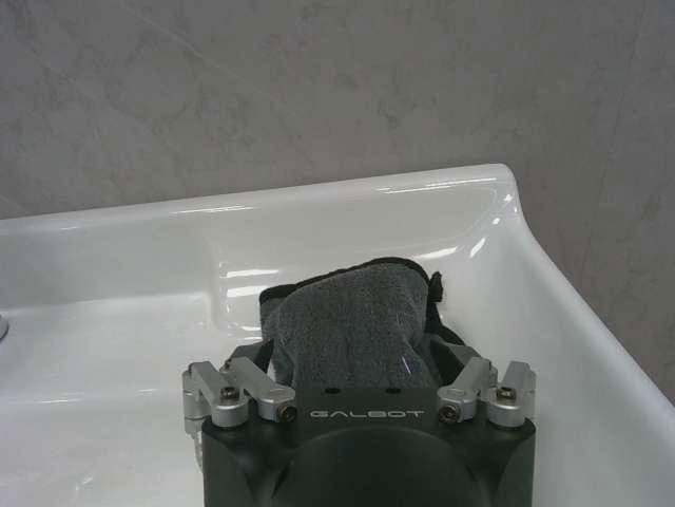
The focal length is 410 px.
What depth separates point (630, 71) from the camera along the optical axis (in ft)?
0.890

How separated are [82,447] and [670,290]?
489mm

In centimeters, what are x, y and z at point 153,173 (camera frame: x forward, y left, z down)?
(30.3, 13.1, -6.1)

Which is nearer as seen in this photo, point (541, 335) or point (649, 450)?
point (649, 450)

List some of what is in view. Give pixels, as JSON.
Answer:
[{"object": "towel", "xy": [353, 323]}]

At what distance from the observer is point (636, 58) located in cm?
26.7

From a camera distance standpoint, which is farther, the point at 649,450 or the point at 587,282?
the point at 587,282

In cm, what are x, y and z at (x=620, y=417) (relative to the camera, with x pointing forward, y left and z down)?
(17.1, -12.1, 6.8)

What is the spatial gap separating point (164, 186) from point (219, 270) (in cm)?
7.6

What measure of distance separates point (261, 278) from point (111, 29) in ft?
0.604

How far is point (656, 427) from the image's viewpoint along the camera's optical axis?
0.514 feet

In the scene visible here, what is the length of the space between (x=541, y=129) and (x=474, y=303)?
0.135 meters

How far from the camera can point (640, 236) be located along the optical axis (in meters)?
0.342

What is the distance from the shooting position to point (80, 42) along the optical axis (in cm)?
25.6

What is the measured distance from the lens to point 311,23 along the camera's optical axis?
253 millimetres

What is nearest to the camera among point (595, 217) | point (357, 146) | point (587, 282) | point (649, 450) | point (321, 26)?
point (649, 450)

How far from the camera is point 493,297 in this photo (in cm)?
26.4

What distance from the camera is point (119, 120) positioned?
0.282 m
